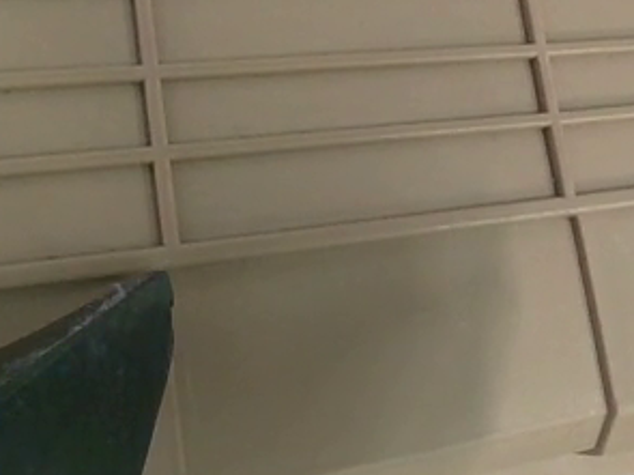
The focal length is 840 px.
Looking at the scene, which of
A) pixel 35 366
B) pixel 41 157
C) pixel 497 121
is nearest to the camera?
pixel 35 366

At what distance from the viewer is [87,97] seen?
0.163 m

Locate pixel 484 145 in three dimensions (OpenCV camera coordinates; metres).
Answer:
(0.036, -0.020, 0.179)

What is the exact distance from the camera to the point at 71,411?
0.116m

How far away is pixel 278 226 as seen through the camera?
16.8 cm

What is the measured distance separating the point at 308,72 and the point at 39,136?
0.053m

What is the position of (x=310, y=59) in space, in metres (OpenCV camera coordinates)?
(-0.001, -0.036, 0.172)

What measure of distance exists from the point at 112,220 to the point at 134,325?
0.030m

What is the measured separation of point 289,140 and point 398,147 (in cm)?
2.3

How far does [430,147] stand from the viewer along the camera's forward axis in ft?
0.580

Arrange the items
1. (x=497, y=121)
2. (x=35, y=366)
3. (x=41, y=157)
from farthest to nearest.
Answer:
(x=497, y=121)
(x=41, y=157)
(x=35, y=366)

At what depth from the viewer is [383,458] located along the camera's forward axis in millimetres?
168

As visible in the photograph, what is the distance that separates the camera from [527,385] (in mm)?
175

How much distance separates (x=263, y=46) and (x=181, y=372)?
0.066 meters

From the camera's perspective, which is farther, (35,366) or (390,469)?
(390,469)

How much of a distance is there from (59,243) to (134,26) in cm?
4.4

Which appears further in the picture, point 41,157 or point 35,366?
point 41,157

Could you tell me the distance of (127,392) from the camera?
136 mm

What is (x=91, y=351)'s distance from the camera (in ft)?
0.403

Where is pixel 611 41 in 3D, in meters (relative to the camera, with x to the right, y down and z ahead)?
(0.068, -0.045, 0.187)

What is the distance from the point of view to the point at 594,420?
0.584 ft

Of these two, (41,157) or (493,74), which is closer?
(41,157)

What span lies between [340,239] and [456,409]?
0.138 ft
